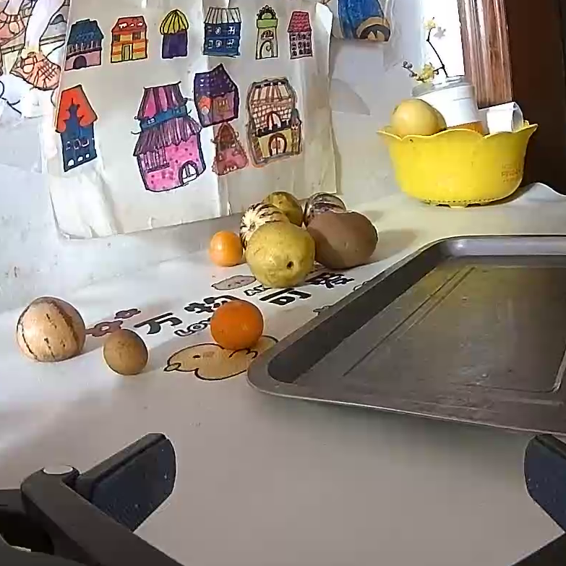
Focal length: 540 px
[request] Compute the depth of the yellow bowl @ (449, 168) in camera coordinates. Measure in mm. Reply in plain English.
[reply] Seen from the camera, the yellow bowl @ (449, 168) lies at a depth of 627 millimeters.
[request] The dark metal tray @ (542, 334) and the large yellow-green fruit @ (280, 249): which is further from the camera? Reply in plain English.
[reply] Comparing the large yellow-green fruit @ (280, 249) and the dark metal tray @ (542, 334), the more distant object is the large yellow-green fruit.
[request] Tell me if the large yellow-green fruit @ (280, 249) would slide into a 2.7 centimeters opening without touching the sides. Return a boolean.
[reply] false
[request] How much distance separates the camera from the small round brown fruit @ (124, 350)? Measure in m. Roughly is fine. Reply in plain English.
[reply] The distance between the lens and the small round brown fruit @ (124, 350) is 0.30 meters.
